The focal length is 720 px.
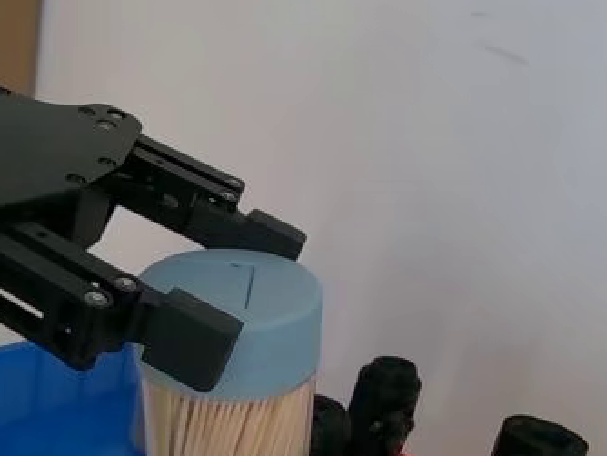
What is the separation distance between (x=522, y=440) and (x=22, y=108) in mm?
314

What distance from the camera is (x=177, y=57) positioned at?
75.4cm

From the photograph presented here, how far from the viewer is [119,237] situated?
84.1cm

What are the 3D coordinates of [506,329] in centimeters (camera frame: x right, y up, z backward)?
(15.6, -8.0, -56.8)

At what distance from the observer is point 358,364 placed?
2.145ft

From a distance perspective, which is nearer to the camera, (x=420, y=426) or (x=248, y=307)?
(x=248, y=307)

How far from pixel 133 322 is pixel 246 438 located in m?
0.044

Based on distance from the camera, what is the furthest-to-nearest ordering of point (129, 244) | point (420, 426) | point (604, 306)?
point (129, 244)
point (420, 426)
point (604, 306)

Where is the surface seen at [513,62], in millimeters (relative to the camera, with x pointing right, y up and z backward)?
(150, 118, -549)

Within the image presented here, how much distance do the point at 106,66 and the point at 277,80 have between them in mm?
251

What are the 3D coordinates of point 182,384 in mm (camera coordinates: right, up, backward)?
(-29, -38, -169)

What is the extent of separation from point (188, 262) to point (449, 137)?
422 mm

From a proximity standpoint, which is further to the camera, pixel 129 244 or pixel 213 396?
pixel 129 244

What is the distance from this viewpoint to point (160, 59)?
0.770 m

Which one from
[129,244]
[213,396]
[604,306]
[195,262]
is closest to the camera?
[213,396]

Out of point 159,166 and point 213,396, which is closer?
point 213,396

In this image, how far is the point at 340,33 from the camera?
635 millimetres

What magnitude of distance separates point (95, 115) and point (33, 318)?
85 mm

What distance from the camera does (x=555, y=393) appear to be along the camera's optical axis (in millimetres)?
549

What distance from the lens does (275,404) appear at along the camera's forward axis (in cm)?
17.7

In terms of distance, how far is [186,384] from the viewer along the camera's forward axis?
0.530 ft

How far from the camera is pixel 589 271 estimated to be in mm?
528

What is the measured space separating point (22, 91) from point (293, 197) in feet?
1.417
